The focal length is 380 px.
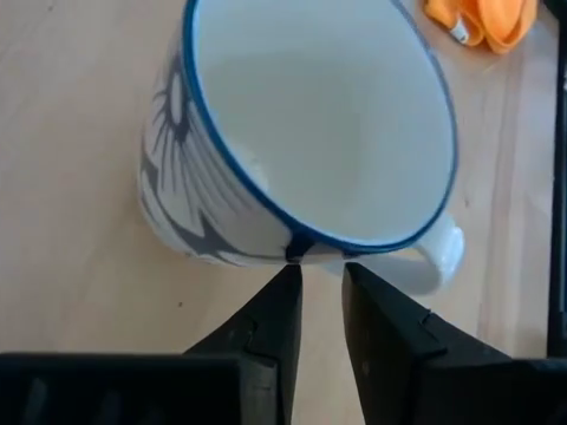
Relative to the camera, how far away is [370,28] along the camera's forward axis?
12.1cm

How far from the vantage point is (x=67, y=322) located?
0.478 ft

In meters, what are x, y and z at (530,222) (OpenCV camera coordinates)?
(0.222, 0.009, 0.338)

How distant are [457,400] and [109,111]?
0.175 metres

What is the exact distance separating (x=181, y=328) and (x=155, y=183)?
0.275 ft

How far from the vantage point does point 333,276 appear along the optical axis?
0.701 ft

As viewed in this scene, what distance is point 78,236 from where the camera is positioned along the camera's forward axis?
155 millimetres

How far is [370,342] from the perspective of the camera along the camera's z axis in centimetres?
7.9

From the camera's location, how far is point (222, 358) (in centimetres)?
3.6

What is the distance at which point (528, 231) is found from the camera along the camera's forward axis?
1.088 ft

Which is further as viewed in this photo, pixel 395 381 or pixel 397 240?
pixel 397 240

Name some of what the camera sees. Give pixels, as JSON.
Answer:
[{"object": "handle", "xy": [438, 253]}]

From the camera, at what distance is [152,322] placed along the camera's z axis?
0.161 m

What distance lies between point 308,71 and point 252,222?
0.190 feet

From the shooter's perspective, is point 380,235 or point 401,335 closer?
point 401,335

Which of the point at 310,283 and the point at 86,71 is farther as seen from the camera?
the point at 310,283

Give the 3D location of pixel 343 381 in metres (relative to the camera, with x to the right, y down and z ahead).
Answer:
(0.032, 0.090, 0.201)

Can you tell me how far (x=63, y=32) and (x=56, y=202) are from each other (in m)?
0.078
